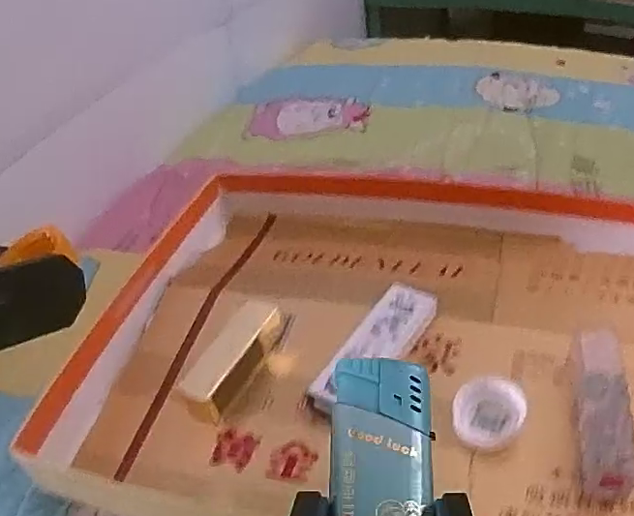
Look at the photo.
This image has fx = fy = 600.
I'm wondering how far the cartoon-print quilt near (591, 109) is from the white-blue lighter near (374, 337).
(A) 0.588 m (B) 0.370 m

B

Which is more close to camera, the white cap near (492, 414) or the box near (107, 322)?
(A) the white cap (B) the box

A

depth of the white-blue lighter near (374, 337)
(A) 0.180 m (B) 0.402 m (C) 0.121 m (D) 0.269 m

D

